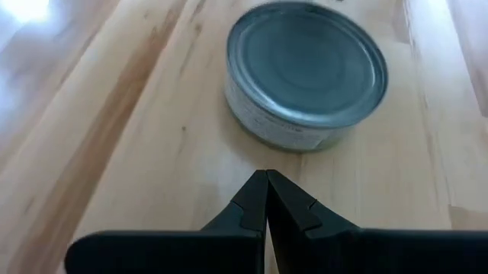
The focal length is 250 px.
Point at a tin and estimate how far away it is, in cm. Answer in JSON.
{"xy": [306, 72], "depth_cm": 12.4}
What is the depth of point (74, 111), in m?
0.134
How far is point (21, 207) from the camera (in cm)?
11.0
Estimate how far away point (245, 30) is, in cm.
13.0
